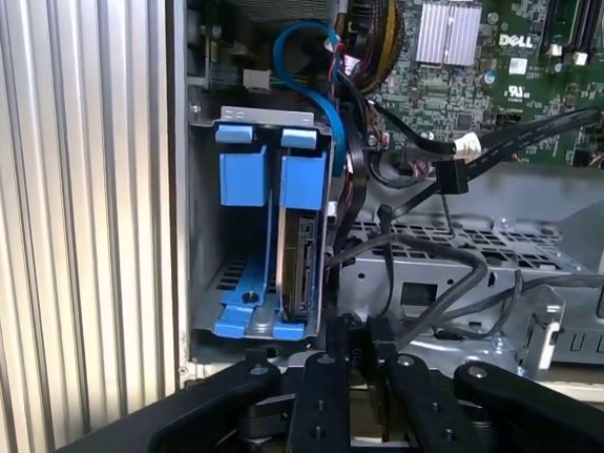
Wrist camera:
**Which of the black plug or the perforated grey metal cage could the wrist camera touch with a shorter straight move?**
the black plug

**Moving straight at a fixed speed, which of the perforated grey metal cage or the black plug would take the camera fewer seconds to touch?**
the black plug

